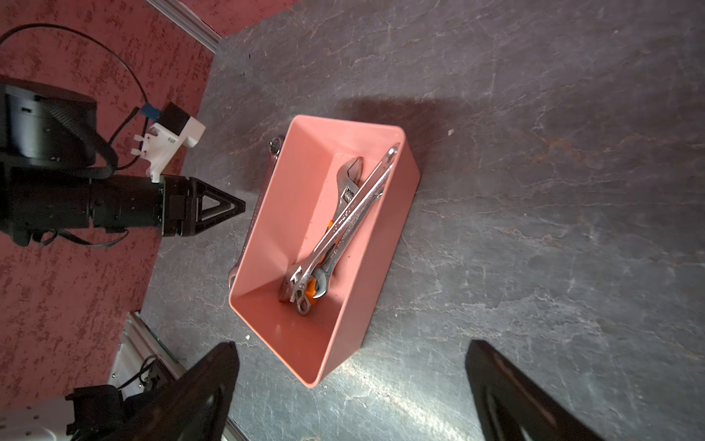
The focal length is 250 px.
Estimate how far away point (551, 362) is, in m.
0.201
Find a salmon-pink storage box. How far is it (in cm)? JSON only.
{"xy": [314, 340], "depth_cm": 28.7}
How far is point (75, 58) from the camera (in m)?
0.520
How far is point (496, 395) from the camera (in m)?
0.077
